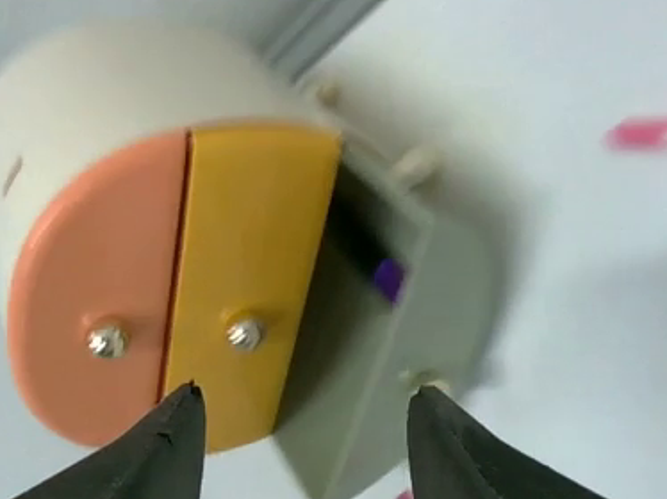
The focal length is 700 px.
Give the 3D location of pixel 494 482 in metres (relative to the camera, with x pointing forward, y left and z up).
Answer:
(0.090, -0.021, -0.030)

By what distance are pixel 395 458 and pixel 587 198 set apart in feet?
0.64

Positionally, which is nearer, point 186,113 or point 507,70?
point 186,113

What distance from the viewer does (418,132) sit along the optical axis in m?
0.46

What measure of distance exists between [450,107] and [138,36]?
19.3 cm

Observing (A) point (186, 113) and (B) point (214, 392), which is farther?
(B) point (214, 392)

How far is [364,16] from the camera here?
500 mm

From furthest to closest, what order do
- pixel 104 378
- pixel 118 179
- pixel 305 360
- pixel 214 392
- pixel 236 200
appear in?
pixel 305 360
pixel 214 392
pixel 104 378
pixel 236 200
pixel 118 179

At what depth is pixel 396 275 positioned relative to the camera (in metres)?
0.43

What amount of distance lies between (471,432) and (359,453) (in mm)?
303

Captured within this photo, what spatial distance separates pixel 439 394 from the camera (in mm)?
135

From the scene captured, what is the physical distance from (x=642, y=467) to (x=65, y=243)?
300 mm

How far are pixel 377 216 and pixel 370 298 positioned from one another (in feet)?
0.20

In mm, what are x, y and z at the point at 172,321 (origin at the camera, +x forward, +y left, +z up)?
(376, 87, -39)

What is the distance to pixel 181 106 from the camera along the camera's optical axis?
0.35m

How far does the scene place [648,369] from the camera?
0.33m

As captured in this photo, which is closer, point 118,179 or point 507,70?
point 118,179

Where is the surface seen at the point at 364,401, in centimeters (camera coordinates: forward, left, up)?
(37.6, -1.7, -8.3)

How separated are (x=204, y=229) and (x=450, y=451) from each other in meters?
0.26

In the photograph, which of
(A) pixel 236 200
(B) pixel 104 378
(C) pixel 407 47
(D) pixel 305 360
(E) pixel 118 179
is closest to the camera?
(E) pixel 118 179

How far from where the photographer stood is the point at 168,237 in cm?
35.2

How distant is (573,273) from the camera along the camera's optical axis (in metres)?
0.37

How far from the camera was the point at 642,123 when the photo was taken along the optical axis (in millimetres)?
326
